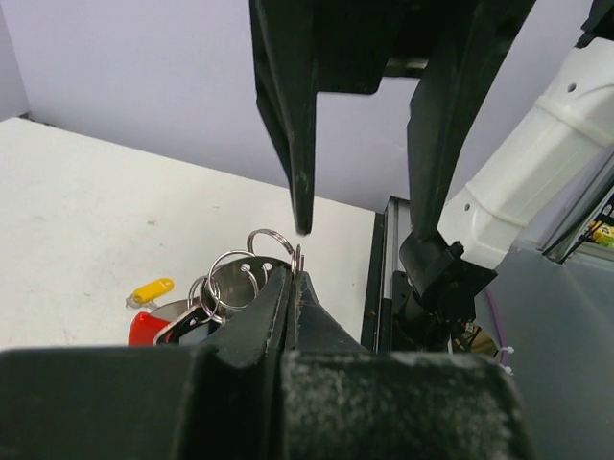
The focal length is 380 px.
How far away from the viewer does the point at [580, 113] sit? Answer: 27.1 cm
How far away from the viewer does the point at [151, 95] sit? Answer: 67.5 cm
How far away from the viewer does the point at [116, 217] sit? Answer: 53.4 cm
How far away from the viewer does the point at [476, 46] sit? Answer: 12.7 cm
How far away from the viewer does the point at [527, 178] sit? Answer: 30.3 cm
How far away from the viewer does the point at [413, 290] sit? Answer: 41.9 cm
